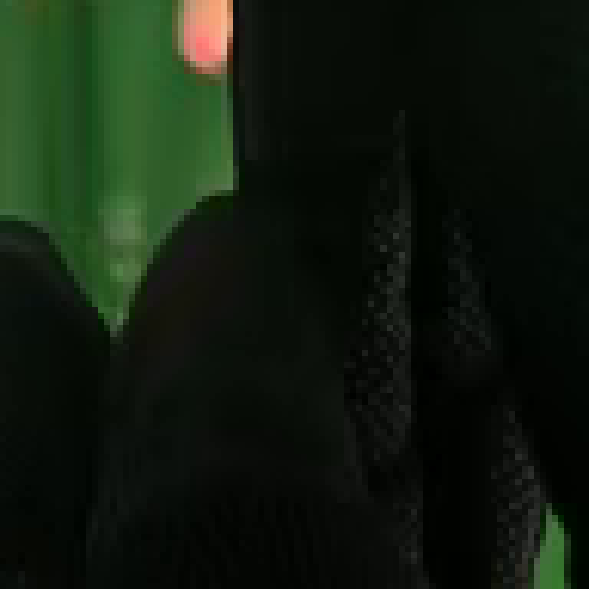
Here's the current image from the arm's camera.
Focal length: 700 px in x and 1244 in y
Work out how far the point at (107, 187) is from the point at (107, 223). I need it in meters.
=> About 0.04 m.
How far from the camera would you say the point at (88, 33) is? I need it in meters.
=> About 1.35 m.
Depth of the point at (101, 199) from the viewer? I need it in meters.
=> About 1.40 m.
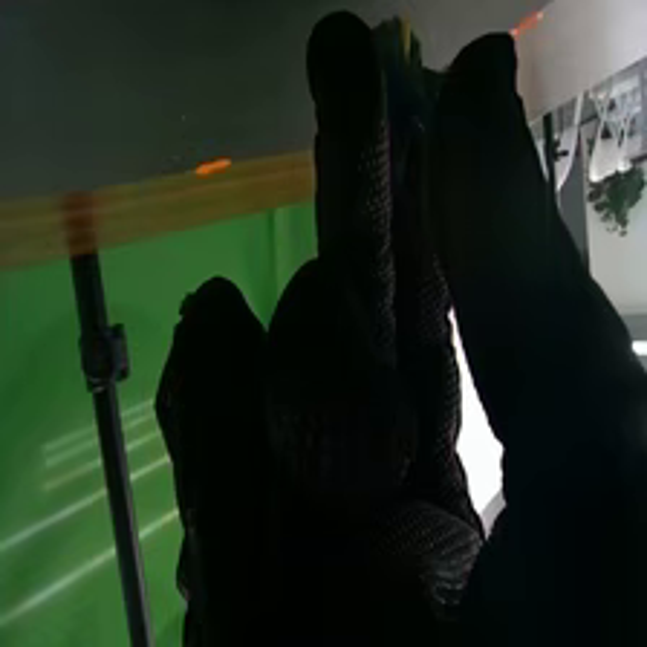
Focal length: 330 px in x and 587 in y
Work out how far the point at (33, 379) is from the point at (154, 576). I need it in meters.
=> About 0.49 m.
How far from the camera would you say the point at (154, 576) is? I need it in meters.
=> About 1.07 m.
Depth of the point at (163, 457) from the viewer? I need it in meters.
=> About 1.09 m.
